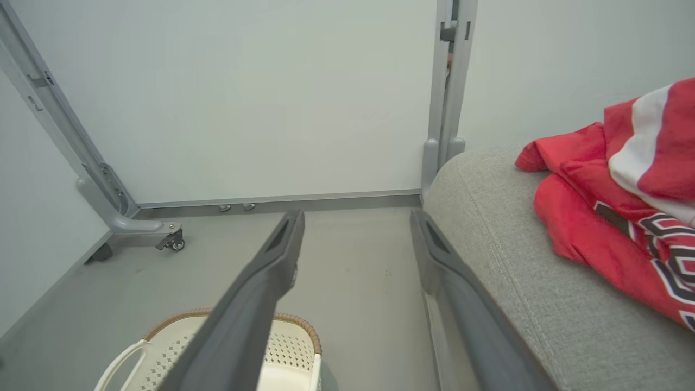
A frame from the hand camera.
### Which one is farther, camera-wise: pixel (577, 364) or pixel (334, 49)?
pixel (334, 49)

### How far is pixel (577, 364) to pixel (440, 187)?
~277 millimetres

### How far would I have to move to get from pixel (85, 92) to pixel (334, 49) in a straight line?
~636 millimetres

### Length of the straight line joining pixel (215, 292) and pixel (387, 164)?
~540 millimetres

### nearer the camera? pixel (85, 92) or pixel (440, 187)
pixel (440, 187)

### How far is pixel (387, 164) from where the picture was taken?
~730 millimetres

